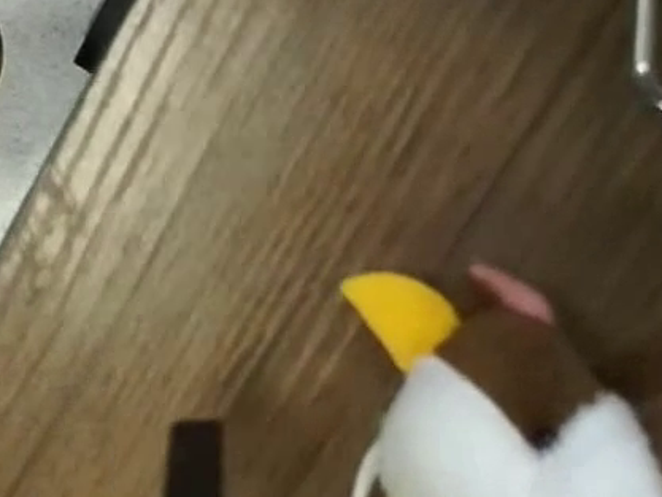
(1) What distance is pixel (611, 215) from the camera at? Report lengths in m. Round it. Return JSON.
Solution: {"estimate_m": 0.18}
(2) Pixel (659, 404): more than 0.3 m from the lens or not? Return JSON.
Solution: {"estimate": false}
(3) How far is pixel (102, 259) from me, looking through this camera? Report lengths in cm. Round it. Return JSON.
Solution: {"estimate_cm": 18}
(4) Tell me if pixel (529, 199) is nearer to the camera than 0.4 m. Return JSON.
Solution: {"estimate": true}
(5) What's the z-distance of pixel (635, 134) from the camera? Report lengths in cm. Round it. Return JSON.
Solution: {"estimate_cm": 18}
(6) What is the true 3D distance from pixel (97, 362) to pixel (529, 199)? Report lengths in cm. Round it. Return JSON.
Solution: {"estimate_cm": 7}
